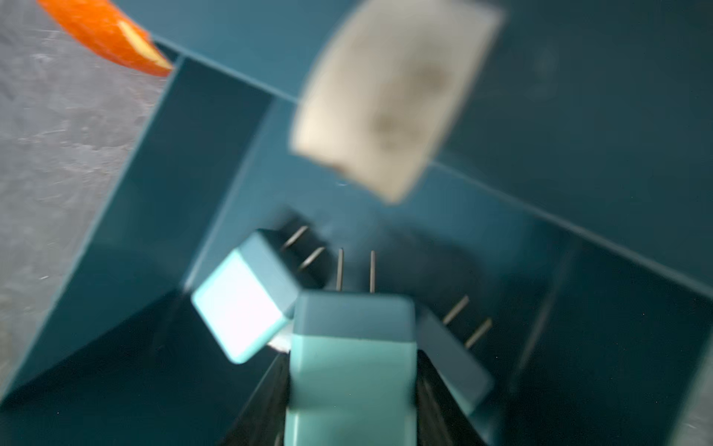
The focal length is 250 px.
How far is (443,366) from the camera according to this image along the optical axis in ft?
0.327

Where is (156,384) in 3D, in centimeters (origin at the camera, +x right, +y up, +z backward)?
(-9.6, -7.6, -12.4)

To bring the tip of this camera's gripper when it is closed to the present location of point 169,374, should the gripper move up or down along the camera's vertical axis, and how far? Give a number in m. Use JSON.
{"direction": "down", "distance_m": 0.025}

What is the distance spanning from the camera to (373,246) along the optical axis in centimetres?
13.4

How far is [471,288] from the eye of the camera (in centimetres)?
12.6

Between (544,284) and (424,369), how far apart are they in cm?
8.4

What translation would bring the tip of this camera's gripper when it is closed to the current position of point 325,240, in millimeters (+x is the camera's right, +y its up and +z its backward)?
(-14, 41, -43)

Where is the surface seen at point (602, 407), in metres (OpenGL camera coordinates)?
(0.084, -0.057, -0.082)

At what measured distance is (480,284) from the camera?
0.125m

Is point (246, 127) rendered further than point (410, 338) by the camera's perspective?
Yes

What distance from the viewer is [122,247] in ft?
0.336

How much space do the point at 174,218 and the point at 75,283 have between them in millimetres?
40

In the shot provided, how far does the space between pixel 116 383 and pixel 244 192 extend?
0.336 ft

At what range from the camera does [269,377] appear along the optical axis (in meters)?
0.078

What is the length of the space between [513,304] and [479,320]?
0.018 meters

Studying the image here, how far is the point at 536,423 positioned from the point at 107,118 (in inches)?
16.07

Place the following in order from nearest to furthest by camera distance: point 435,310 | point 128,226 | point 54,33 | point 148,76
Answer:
point 128,226 → point 435,310 → point 148,76 → point 54,33

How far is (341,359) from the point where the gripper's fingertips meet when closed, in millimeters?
22

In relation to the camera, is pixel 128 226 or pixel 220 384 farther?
pixel 220 384

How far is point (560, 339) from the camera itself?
0.349 feet

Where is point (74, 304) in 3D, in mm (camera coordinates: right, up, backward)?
(-105, -29, -95)

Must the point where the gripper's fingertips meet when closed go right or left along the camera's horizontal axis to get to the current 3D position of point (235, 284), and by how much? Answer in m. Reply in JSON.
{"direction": "left", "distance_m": 0.052}

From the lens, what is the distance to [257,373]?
13.4 cm

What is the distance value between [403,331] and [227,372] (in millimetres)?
110

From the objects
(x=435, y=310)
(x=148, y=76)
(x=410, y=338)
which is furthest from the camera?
(x=148, y=76)

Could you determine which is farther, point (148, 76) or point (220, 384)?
point (148, 76)

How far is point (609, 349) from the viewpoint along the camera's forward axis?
87mm
